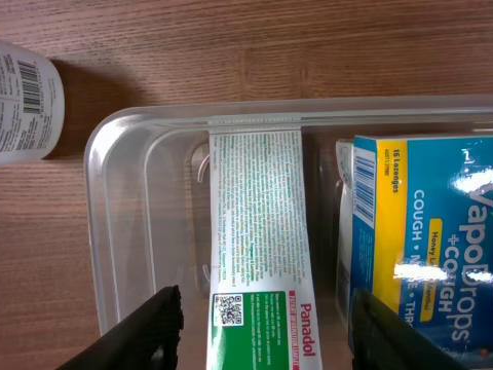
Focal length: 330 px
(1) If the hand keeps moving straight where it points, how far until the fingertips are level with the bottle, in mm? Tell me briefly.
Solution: Something like 91 mm.
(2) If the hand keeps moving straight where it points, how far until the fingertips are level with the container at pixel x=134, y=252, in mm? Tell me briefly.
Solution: Something like 40 mm.
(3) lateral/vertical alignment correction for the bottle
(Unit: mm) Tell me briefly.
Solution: 127 mm left and 44 mm up.
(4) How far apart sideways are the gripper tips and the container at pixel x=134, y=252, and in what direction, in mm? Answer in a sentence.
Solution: My estimate is 55 mm left.
